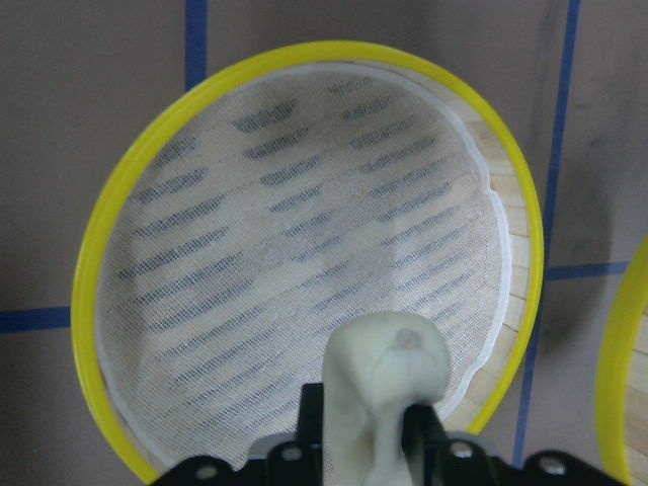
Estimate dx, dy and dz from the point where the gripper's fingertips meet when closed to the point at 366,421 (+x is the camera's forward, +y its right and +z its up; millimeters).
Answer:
(7, 2, -6)

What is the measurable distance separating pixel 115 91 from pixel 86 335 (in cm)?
10.7

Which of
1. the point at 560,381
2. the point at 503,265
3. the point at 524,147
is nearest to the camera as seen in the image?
the point at 503,265

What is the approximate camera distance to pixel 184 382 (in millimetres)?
222

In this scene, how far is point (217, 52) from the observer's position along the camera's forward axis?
0.22m

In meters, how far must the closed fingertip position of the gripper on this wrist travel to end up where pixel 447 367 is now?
0.04

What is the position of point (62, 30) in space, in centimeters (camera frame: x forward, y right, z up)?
(19.4, -11.1, 8.8)

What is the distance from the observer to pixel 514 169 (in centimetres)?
23.5

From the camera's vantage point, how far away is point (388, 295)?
261 mm

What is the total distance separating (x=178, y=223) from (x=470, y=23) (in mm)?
203

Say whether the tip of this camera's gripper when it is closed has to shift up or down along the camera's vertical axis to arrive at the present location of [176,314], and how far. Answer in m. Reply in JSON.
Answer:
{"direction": "up", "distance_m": 0.025}

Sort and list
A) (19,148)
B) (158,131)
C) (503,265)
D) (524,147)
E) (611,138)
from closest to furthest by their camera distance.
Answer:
(158,131)
(19,148)
(503,265)
(524,147)
(611,138)

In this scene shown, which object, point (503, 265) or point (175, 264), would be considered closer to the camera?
point (175, 264)

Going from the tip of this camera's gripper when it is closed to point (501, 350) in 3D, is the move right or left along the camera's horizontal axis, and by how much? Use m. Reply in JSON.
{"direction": "right", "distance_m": 0.084}

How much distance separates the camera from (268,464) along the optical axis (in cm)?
11.0

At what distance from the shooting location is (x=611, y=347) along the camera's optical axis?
0.23 m

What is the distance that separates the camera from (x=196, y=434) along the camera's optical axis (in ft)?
0.74

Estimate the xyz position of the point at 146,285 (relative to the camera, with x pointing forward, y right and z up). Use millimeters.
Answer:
(208, -81, -19)

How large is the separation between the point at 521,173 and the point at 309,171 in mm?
106

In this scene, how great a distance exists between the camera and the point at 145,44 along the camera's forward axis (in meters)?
0.21

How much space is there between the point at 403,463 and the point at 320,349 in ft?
0.31

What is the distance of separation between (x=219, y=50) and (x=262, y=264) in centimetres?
10.4

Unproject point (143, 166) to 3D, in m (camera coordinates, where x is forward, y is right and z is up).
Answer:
(0.164, -0.065, 0.026)

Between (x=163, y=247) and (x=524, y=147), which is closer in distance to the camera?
(x=163, y=247)

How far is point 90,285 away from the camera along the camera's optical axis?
0.16m

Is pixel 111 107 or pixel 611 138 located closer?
pixel 111 107

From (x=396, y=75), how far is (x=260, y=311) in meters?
0.13
